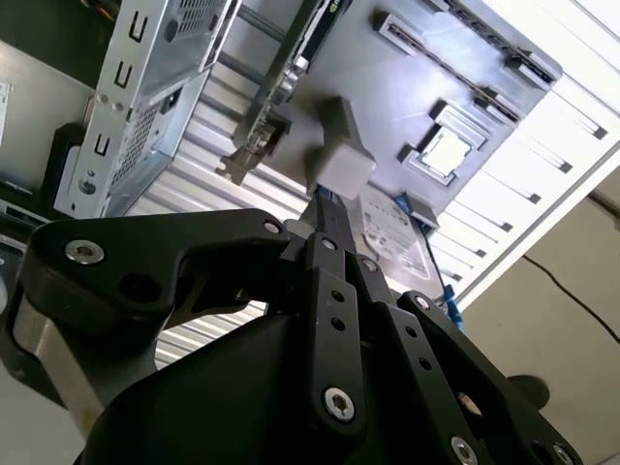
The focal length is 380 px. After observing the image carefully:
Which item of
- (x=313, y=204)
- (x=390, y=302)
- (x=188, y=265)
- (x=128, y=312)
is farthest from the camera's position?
(x=313, y=204)

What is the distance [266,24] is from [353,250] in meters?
0.257

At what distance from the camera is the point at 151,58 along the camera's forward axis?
0.169 meters

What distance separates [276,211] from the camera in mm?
403

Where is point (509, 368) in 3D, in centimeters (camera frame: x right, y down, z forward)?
(92.8, 63.5, 176.3)

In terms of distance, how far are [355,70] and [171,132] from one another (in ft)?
0.565

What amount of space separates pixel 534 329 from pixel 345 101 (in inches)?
66.46

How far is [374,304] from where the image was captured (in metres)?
0.103

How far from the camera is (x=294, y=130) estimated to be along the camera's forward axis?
349mm

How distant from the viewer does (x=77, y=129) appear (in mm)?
195

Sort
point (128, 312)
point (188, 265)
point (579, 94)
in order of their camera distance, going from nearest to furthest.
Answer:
point (128, 312) → point (188, 265) → point (579, 94)

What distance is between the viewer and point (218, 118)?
351 millimetres

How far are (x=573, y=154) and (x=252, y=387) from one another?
413mm

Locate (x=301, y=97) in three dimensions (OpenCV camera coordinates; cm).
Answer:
(-0.6, -11.7, 33.3)

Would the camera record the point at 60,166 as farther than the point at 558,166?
No

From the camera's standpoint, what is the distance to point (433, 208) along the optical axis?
389 mm

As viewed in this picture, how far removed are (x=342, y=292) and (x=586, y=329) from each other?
1.975 m

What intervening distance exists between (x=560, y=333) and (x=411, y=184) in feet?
5.497

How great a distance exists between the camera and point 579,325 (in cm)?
161.1

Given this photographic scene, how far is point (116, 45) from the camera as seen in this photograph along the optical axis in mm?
164

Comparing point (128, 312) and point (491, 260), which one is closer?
point (128, 312)

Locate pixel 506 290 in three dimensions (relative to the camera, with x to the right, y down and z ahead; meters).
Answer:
(0.778, 0.231, 1.503)

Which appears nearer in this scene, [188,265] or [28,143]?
[188,265]
